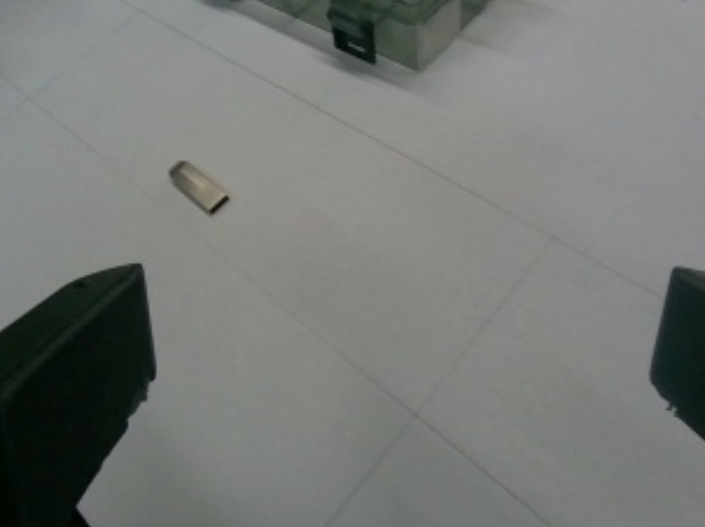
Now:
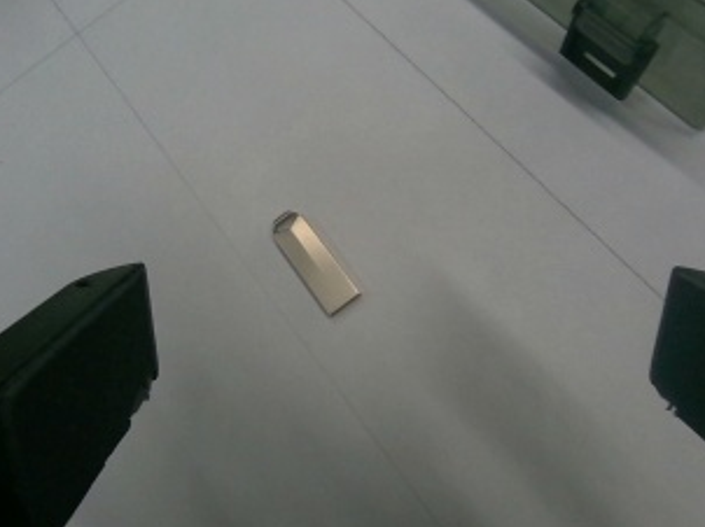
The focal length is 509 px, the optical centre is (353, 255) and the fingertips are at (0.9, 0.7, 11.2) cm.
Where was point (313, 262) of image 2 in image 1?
[196, 185]
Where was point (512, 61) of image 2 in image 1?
[313, 60]
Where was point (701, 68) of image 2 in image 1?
[397, 31]
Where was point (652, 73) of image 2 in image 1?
[380, 43]
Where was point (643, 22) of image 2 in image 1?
[358, 12]
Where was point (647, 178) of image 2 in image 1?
[395, 101]
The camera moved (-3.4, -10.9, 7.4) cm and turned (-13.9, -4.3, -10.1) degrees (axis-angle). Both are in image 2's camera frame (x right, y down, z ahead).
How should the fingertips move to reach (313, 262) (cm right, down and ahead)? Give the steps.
Same point in image 1: (196, 185)
Lens distortion: small
Without the rotation = (196, 185) rotated by (13.9, 4.3, 10.1) degrees = (254, 30)
Parallax in y = 30 - 262 = -232 px
Pixels from centre = 30 - 255 = -225 px
Depth = (focal length · move down - pixels from centre · move ahead) / parallax = (509 · (-10.9) - (-225) · 7.4) / (-232) = (-5548.1 - (-1665)) / (-232) = -3883.1 / (-232) = 16.7 cm
Right of the camera = (x - centre x) · depth / focal length = (313 - 353) · 16.7 / 509 = -1.3 cm
Down from the camera = (y - centre y) · depth / focal length = (262 - 255) · 16.7 / 509 = 0.2 cm
From the fingertips = (right, down, depth) - fingertips = (-1.3, 0.2, 16.7) - (0.9, 0.7, 11.2) = (-2.2, -0.5, 5.5) cm
Would closing now pinch that exact spot? no
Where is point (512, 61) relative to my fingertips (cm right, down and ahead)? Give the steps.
Same point in image 1: (313, 60)
Lens distortion: small
Without the rotation = (313, 60) rotated by (13.9, 4.3, 10.1) degrees = (400, -100)
Parallax in y = -100 - 61 = -161 px
Pixels from centre = -100 - 255 = -355 px
Depth = (focal length · move down - pixels from centre · move ahead) / parallax = (509 · (-10.9) - (-355) · 7.4) / (-161) = (-5548.1 - (-2627)) / (-161) = -2921.1 / (-161) = 18.1 cm
Right of the camera = (x - centre x) · depth / focal length = (512 - 353) · 18.1 / 509 = 5.7 cm
Down from the camera = (y - centre y) · depth / focal length = (61 - 255) · 18.1 / 509 = -6.9 cm
From the fingertips = (right, down, depth) - fingertips = (5.7, -6.9, 18.1) - (0.9, 0.7, 11.2) = (4.8, -7.6, 6.9) cm
Would closing now pinch that exact spot? no
